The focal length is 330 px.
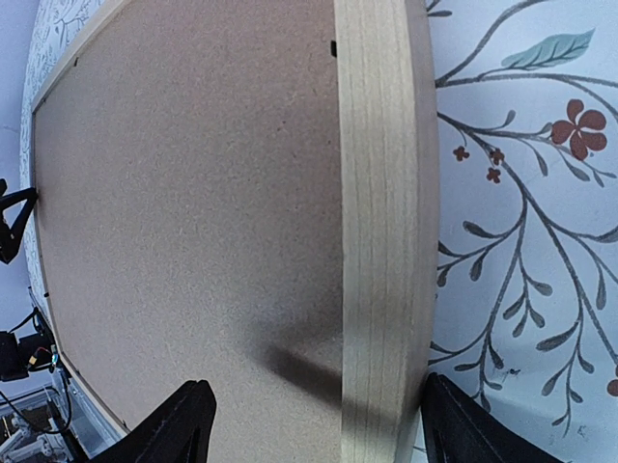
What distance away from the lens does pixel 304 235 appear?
103 millimetres

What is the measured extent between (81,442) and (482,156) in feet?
3.463

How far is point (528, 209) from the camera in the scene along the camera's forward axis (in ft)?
0.241

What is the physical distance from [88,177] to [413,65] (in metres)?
0.215

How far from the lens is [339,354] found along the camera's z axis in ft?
0.334

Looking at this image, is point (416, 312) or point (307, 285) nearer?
point (416, 312)

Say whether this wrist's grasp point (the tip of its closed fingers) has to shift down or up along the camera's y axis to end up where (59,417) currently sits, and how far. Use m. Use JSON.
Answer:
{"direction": "down", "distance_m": 0.722}

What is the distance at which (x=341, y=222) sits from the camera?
96mm

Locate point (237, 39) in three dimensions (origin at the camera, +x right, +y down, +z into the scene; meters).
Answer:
(-0.028, -0.071, 0.107)

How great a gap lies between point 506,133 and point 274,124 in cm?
7.0

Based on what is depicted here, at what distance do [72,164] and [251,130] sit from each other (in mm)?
194

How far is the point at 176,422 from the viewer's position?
0.069m

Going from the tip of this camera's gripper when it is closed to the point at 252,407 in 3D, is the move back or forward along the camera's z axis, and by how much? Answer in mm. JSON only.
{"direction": "forward", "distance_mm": 36}

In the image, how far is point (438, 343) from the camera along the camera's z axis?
92 mm

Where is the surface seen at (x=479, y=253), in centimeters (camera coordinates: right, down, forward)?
(4.6, 0.6, 8.3)

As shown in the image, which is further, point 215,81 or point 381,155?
point 215,81

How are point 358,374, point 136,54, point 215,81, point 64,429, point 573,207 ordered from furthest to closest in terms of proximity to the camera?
point 64,429
point 136,54
point 215,81
point 358,374
point 573,207

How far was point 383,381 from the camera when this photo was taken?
83 millimetres

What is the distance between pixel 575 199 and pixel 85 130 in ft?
0.872

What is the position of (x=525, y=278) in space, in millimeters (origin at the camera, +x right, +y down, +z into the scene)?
(58, 13, 76)

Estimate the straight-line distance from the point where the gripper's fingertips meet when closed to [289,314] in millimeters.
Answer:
30

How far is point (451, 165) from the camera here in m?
0.084

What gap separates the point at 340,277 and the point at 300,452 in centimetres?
8.6

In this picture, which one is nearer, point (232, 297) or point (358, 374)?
point (358, 374)

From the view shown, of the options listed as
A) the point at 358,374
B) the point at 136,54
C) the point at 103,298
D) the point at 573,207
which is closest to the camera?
the point at 573,207

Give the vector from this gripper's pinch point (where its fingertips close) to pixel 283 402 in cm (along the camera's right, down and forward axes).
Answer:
(-1.2, 1.7, 2.6)

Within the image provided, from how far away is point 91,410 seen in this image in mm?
369
